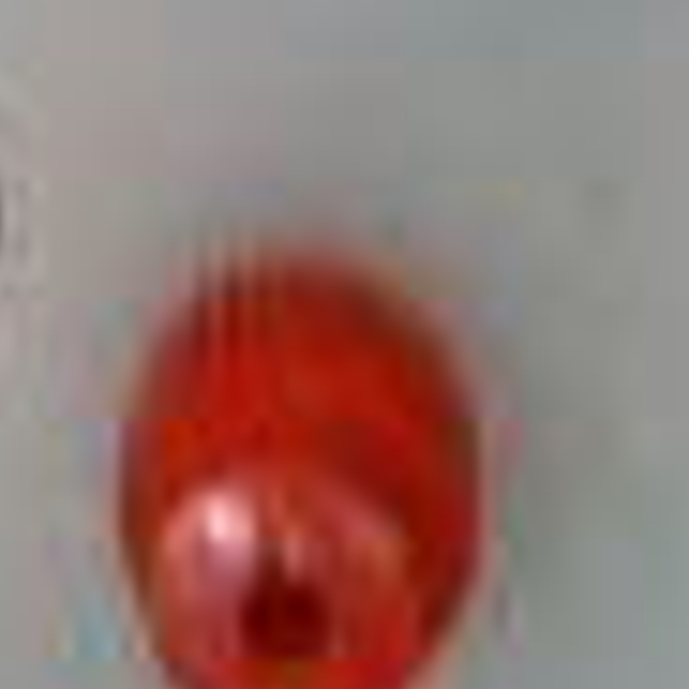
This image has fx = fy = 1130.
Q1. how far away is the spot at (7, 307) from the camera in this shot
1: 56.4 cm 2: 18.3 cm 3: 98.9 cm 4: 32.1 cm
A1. 4

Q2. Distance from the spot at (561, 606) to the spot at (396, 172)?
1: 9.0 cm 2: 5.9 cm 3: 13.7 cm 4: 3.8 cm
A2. 3

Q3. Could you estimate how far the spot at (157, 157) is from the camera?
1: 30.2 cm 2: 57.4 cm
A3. 1

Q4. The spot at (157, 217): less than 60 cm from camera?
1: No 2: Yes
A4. 2

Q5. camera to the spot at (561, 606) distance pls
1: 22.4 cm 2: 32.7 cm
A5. 2

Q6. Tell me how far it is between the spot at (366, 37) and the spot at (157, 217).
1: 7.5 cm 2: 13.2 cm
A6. 1

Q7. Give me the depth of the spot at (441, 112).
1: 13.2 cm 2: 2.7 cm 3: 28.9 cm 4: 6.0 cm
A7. 3

